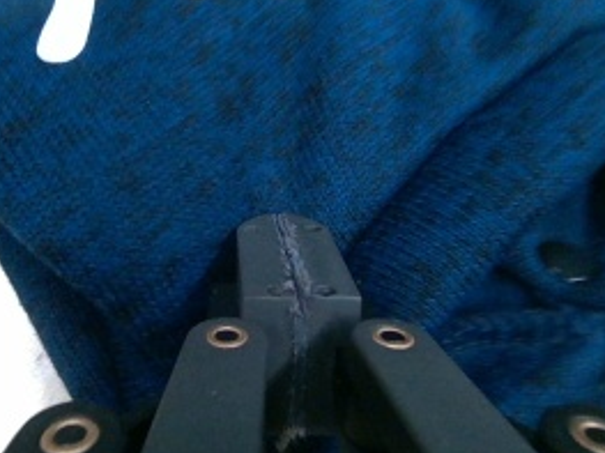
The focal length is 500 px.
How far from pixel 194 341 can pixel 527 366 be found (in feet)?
0.298

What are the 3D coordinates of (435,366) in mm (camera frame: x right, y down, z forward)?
(17, 18, 68)

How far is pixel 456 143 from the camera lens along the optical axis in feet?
0.489

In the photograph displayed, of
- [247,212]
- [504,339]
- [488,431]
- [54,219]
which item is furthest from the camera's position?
[504,339]

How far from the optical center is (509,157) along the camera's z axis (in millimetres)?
134

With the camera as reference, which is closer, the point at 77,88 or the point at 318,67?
the point at 77,88

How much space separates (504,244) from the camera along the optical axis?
12.3 centimetres

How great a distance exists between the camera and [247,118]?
0.118m

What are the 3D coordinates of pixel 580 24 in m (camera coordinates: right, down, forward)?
(0.086, -0.063, 0.168)

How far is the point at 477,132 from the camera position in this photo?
151mm

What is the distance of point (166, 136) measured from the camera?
104 millimetres

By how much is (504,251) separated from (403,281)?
0.034m

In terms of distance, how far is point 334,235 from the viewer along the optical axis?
0.376 ft

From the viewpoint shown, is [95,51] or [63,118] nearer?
[63,118]

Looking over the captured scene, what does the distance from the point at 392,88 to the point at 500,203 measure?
0.149ft

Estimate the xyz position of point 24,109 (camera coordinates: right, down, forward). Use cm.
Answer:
(-5.5, -2.3, 9.1)

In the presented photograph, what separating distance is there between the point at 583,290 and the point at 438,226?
0.167ft

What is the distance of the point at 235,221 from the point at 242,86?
0.045 m

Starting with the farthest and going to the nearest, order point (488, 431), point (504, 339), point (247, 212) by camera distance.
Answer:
point (504, 339)
point (247, 212)
point (488, 431)

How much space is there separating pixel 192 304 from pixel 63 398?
0.032 meters

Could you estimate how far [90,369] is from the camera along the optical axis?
9.2 cm

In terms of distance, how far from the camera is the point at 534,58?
0.161 m
